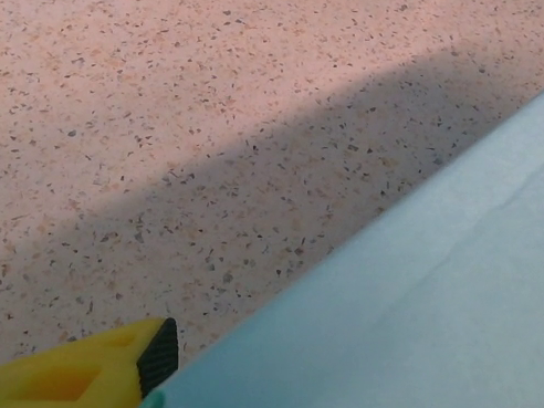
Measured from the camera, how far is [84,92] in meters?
0.187

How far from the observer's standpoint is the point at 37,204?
0.157 meters

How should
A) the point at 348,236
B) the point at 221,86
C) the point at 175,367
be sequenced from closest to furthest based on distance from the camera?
the point at 175,367 < the point at 348,236 < the point at 221,86

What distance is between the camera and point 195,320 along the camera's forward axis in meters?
0.146

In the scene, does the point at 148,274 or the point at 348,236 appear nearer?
the point at 148,274

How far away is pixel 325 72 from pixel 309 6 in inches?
2.14

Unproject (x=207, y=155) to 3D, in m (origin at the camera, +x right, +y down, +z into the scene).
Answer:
(-0.027, -0.021, 0.181)

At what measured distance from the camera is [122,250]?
0.154 meters

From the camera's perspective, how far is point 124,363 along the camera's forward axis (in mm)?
70

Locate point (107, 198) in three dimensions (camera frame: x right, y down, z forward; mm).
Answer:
(-63, -2, 163)

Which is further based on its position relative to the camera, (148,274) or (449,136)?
(449,136)

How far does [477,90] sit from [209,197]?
15.7 cm

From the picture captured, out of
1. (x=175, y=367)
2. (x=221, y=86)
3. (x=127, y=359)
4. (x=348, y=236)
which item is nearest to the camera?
(x=127, y=359)

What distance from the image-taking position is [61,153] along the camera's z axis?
0.557 feet

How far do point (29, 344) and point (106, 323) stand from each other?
2.4 centimetres

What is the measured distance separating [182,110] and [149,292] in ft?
0.277

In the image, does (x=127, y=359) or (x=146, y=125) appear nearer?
(x=127, y=359)

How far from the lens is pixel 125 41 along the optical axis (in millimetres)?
207

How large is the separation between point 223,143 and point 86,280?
0.256ft

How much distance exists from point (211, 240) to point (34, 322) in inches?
2.53

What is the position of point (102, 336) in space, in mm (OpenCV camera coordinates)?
(-32, 25, 80)

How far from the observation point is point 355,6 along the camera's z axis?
0.826 ft

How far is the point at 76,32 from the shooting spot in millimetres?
205
